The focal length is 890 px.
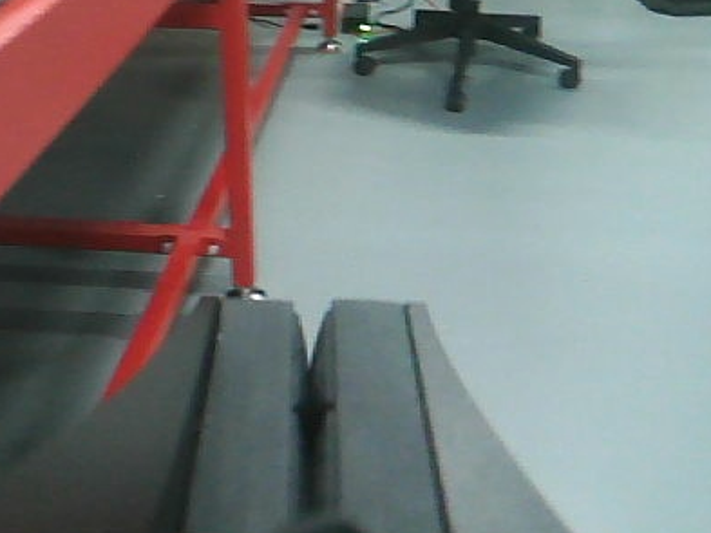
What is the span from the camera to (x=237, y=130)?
1391mm

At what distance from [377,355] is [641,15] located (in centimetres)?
313.7

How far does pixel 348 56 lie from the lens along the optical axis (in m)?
2.676

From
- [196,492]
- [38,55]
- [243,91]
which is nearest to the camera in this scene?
[196,492]

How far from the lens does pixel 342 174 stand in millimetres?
2026

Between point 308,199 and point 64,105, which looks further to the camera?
point 308,199

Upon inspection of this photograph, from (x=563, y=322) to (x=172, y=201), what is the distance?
847 mm

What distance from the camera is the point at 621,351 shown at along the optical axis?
4.978 feet

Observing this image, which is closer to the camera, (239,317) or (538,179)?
(239,317)

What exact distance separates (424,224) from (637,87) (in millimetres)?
965

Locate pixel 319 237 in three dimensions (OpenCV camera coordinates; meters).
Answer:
(-0.072, -0.058, 1.796)

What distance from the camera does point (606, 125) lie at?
2.251 m

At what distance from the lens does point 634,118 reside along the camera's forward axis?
89.86 inches

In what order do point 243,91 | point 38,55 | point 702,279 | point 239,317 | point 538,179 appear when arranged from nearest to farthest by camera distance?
point 239,317 → point 38,55 → point 243,91 → point 702,279 → point 538,179

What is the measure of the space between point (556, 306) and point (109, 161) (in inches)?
42.45

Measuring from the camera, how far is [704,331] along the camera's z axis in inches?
61.48

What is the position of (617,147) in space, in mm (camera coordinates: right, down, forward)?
(619, -285, 2151)

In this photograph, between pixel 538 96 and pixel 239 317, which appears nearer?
pixel 239 317

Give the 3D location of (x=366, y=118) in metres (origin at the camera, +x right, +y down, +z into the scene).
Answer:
(0.030, -0.384, 2.294)

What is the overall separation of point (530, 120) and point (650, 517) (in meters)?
1.258

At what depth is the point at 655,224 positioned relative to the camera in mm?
1849

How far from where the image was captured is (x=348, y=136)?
2.197 meters

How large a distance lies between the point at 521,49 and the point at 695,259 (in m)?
0.954
